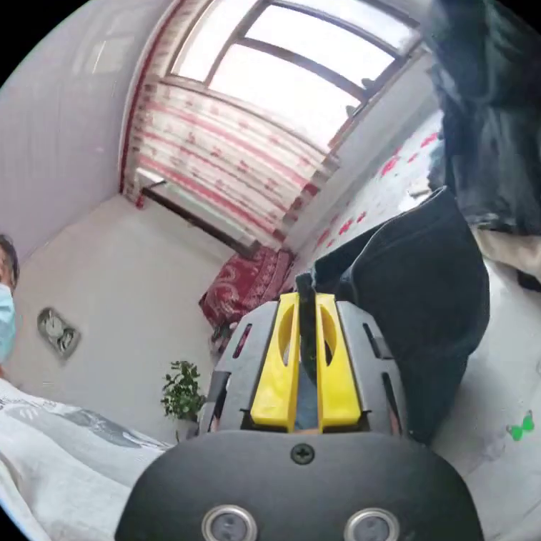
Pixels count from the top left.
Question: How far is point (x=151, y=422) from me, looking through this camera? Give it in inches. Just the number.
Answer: 55.1

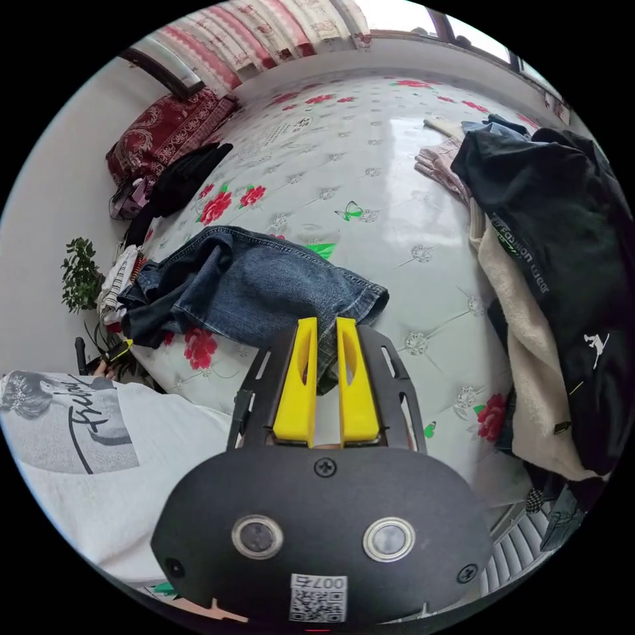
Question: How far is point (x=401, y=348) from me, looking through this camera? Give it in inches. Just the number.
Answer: 11.0

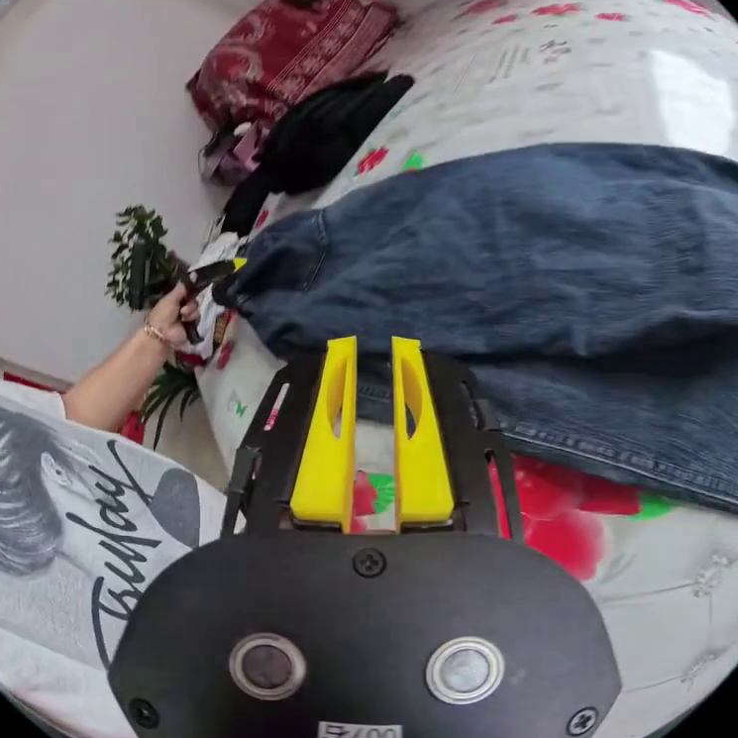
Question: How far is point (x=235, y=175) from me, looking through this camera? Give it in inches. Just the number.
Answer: 42.9

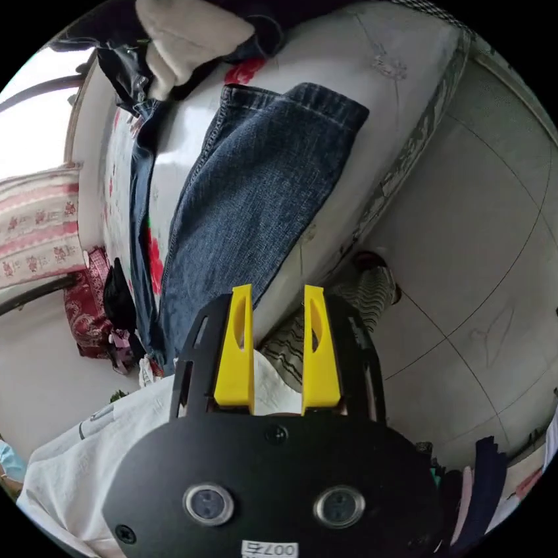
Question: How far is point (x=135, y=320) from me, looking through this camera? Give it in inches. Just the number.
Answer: 38.7

